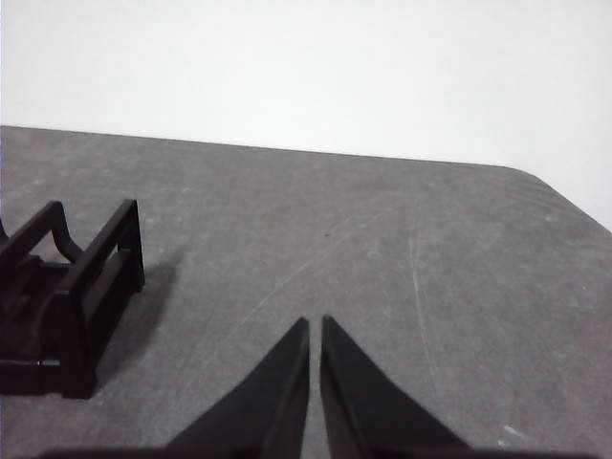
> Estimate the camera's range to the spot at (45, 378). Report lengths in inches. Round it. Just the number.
10
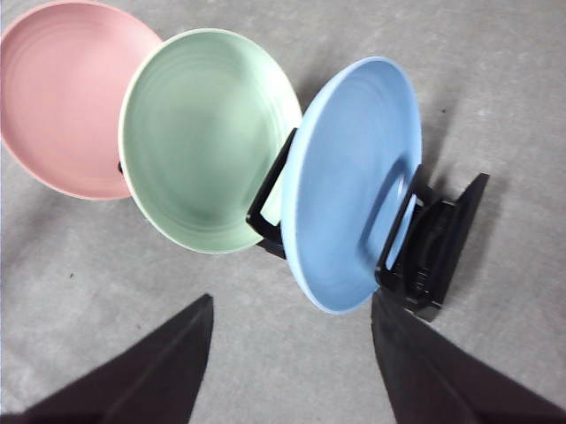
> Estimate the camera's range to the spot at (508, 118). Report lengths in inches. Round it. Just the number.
17
